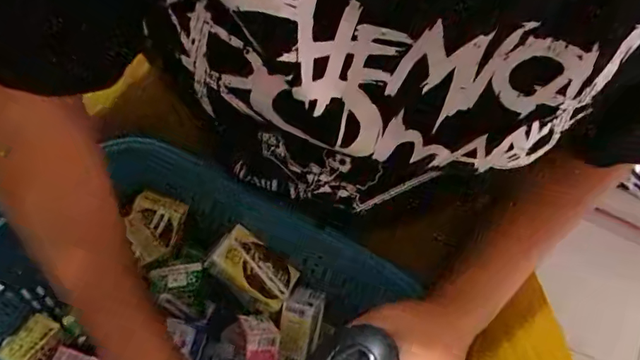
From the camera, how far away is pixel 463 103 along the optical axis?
23.6cm

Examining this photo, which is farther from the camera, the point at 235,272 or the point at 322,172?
the point at 235,272

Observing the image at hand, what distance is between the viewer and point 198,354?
449mm

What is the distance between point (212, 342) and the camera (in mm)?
459

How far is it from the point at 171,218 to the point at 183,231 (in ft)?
0.06

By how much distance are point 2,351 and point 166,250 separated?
0.560ft

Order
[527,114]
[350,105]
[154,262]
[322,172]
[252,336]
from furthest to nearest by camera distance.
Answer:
1. [154,262]
2. [252,336]
3. [322,172]
4. [350,105]
5. [527,114]

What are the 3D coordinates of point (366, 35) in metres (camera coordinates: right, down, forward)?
(0.024, -0.074, 0.225)

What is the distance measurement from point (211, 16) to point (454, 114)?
0.14m

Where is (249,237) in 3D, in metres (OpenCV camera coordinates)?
(-0.074, 0.060, 0.462)

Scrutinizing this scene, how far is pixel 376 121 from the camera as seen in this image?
0.26 meters

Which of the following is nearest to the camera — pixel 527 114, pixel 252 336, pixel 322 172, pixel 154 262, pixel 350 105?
pixel 527 114

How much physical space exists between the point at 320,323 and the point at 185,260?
155 millimetres

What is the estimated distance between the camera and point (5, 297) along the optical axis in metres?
0.40

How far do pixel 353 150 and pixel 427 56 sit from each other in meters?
0.07

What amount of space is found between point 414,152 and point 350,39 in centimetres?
7.9

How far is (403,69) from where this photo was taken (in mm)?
233

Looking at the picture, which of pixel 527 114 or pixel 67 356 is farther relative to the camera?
pixel 67 356

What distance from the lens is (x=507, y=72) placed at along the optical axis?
220mm

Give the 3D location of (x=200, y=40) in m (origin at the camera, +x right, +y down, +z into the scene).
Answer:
(-0.069, -0.081, 0.255)

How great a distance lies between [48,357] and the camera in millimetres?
433

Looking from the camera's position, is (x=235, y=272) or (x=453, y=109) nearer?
(x=453, y=109)

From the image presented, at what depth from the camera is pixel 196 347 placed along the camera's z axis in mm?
449
